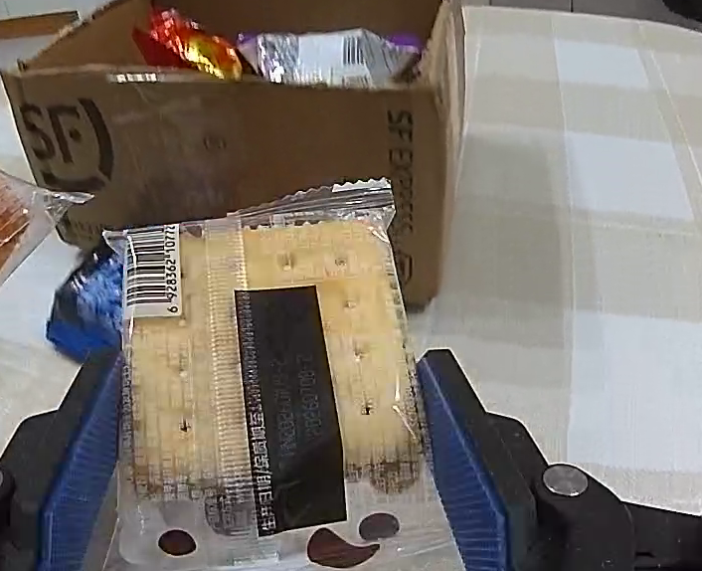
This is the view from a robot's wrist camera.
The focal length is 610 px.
1. How much distance separates the camera from the spot at pixel (195, 181)?
Approximately 10.5 inches.
2. How much distance separates the camera from the blue wrapper @ (82, 307)?
Approximately 10.1 inches.
3. How much distance separates the camera from the spot at pixel (617, 438)?
Approximately 9.1 inches.
4. How much distance separates the camera from the spot at pixel (495, 197)?
Approximately 13.8 inches.
5. How much distance separates the camera from the spot at pixel (164, 447)?
Approximately 4.3 inches.
6. How much distance separates the camera from the spot at pixel (148, 546)?
Approximately 4.1 inches.
7. What distance is the spot at pixel (267, 437) from the camera at?
It's about 4.2 inches away.
8. In the actual world, the spot at pixel (495, 197) is how far from the blue wrapper @ (82, 307)?
Roughly 9.2 inches in a straight line.
